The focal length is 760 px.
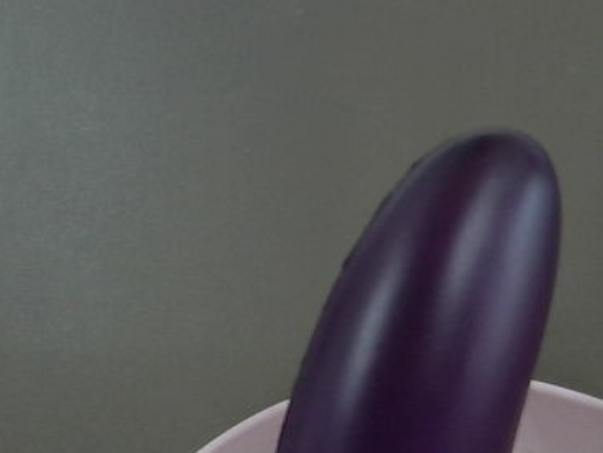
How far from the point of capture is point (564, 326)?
227 millimetres

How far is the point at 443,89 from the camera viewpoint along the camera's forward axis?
0.27m

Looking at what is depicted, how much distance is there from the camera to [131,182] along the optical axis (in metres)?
0.29

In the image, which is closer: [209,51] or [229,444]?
[229,444]

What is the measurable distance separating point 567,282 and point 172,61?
0.17 meters

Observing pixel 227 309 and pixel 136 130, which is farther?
pixel 136 130

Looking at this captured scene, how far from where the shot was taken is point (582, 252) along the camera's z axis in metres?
0.23

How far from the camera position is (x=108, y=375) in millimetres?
268

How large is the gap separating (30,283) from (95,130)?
0.219 ft

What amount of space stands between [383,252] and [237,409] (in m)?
0.14

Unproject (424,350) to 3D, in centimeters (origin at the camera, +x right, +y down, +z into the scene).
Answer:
(2.0, 2.0, 12.0)

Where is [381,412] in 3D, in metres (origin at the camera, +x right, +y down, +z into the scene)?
(0.013, 0.029, 0.117)

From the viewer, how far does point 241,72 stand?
29.7 centimetres

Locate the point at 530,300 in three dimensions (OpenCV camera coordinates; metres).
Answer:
(0.042, 0.013, 0.139)

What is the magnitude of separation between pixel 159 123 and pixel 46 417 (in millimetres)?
119

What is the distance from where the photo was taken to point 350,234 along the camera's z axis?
25.9 centimetres

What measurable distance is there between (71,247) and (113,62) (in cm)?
8.0

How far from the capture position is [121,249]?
28.5 centimetres

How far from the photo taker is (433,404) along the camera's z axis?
0.12 meters

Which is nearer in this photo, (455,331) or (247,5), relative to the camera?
(455,331)

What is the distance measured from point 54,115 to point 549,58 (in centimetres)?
19.4

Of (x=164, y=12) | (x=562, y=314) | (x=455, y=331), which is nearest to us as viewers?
(x=455, y=331)

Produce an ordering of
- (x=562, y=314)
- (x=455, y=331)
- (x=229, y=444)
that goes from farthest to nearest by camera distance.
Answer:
(x=562, y=314)
(x=229, y=444)
(x=455, y=331)
